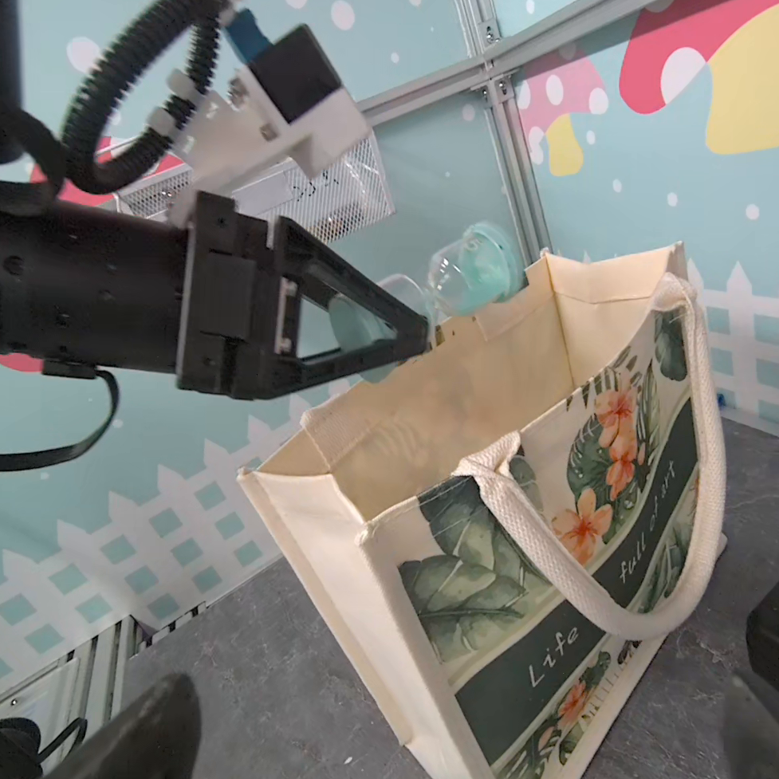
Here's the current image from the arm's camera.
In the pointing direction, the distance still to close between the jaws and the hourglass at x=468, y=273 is 23.5 centimetres.
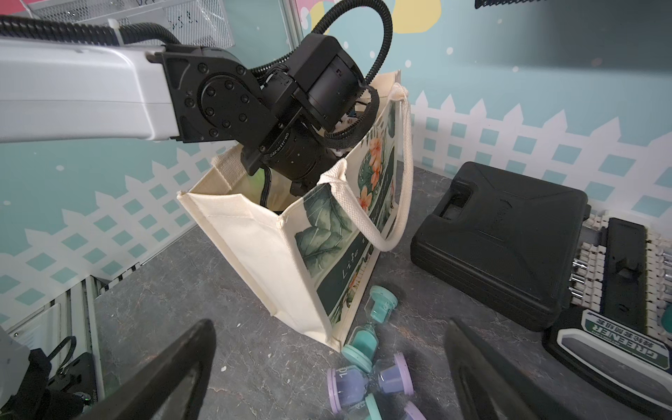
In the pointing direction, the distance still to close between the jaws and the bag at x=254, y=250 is 14.4 centimetres.
